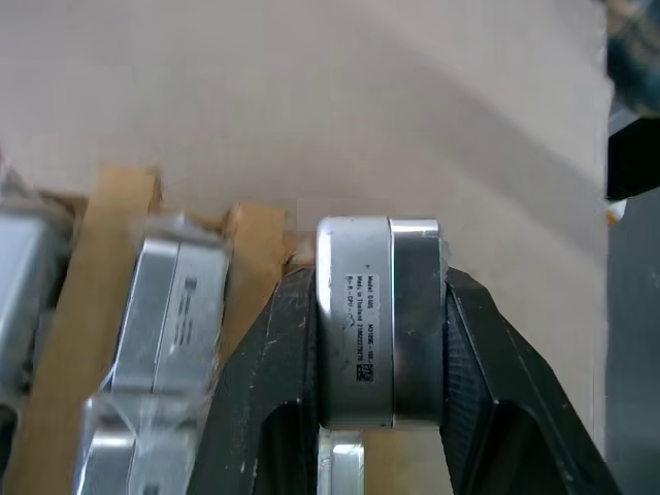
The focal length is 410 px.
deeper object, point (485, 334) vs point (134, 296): point (134, 296)
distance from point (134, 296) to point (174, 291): 0.4 in
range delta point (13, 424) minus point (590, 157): -7.6 in
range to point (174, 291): 4.4 in
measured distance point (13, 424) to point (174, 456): 1.5 in
